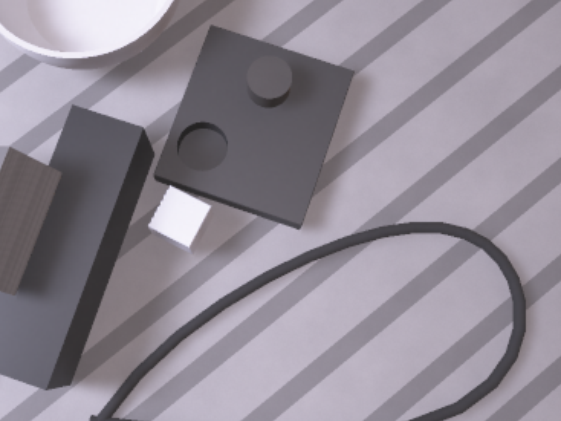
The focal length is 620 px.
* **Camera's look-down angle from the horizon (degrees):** 77
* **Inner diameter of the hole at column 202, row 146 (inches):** 1
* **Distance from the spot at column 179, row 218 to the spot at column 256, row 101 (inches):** 3
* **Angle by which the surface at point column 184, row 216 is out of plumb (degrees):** 90
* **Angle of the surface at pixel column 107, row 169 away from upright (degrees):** 90
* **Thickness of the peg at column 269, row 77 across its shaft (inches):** 1
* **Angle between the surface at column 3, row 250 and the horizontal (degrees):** 48
